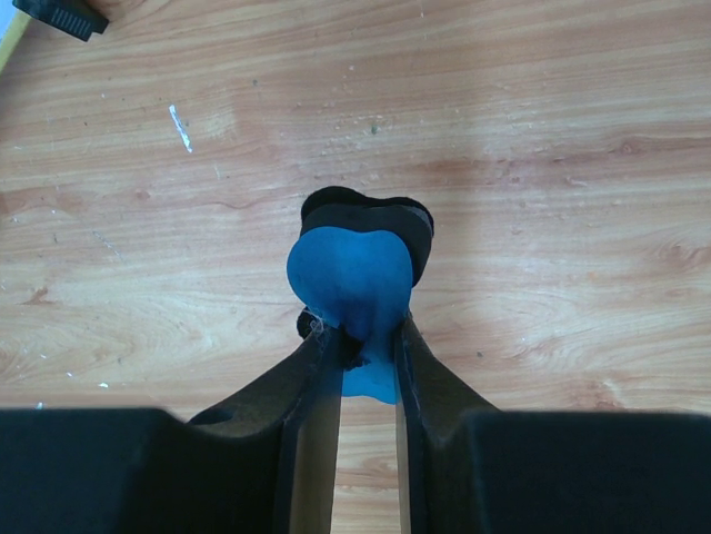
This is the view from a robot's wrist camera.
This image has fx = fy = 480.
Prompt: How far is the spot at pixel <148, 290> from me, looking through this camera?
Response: 30.6 cm.

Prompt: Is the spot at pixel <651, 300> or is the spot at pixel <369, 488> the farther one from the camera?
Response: The spot at pixel <369, 488>.

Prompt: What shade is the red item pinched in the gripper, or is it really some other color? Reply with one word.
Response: Blue

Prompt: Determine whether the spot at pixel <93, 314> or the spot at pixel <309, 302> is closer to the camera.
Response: The spot at pixel <309, 302>.

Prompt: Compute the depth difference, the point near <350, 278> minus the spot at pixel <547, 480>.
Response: 9.1 cm.

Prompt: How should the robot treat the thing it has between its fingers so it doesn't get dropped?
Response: Keep a steady, gentle grip on it and lower it onto the table before opening the fingers.

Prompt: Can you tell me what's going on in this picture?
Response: Seen from above, two dark gripper fingers hold a rounded blue and black object over a wood-grain surface with small scraps and specks on it, and part of a black-ended item shows in the top left corner.

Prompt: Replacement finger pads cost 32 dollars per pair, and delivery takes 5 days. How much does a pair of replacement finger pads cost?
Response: A pair of replacement finger pads costs 32 dollars.

